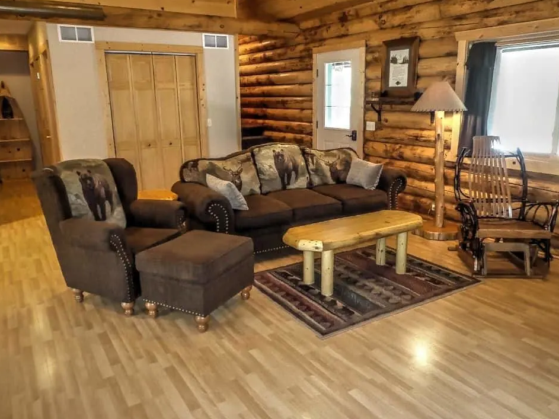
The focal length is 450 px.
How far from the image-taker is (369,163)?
4.77 metres

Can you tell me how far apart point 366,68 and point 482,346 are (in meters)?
4.05

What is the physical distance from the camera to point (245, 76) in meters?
8.48

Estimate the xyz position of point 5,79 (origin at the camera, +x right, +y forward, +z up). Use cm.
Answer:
(-495, 811, 234)

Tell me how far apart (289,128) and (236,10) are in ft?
6.65

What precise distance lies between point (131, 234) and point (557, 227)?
12.1ft

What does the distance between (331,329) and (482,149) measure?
7.98ft

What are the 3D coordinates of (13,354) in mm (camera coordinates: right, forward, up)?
(-1568, 2644, -852)

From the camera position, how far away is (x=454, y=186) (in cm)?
429

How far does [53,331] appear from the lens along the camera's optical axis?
290 cm

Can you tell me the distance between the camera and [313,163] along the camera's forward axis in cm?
492

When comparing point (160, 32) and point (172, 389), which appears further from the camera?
point (160, 32)

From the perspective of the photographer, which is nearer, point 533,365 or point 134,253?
point 533,365

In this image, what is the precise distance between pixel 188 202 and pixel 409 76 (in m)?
2.96

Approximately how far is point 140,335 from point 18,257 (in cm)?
220

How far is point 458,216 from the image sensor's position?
16.3 feet

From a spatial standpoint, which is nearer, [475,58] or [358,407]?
[358,407]

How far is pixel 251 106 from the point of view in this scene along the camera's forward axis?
8420mm

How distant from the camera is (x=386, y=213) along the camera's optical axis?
12.7 feet

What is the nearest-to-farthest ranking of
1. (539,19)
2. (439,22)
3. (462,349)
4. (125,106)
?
(462,349), (539,19), (439,22), (125,106)

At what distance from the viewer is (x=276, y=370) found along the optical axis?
2.44 m

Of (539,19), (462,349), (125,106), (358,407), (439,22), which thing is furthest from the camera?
(125,106)

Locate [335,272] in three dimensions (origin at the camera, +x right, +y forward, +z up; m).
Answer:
(0.47, 3.76, -0.53)
